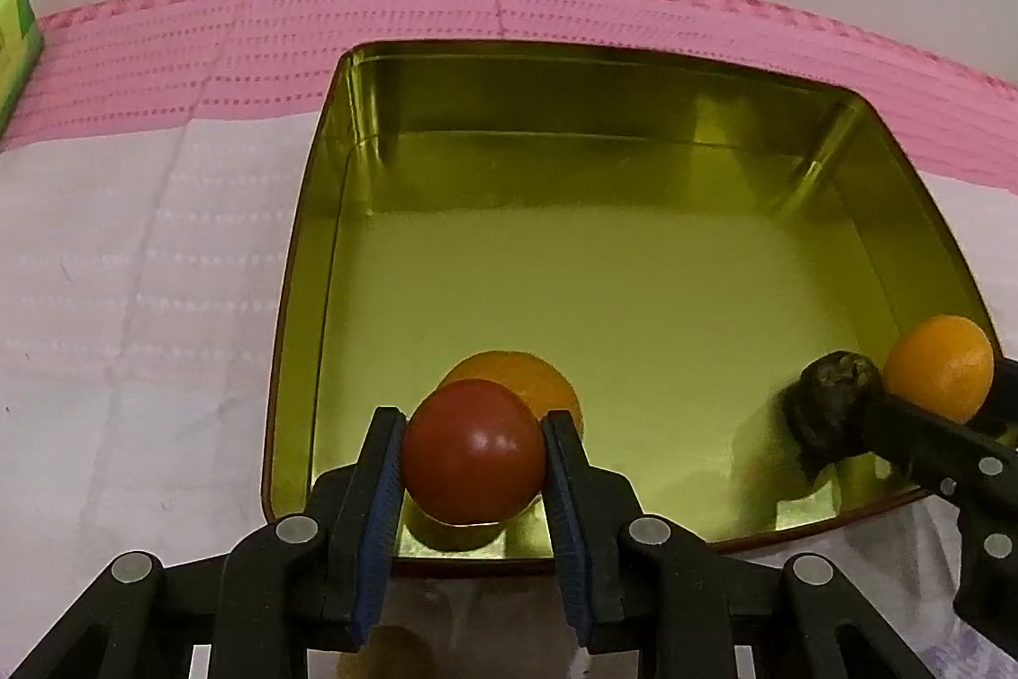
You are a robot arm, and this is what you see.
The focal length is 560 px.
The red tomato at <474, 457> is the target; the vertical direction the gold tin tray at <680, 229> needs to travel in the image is down.
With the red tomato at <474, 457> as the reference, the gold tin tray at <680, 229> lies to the right in the picture.
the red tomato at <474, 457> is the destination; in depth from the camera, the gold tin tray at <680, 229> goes closer
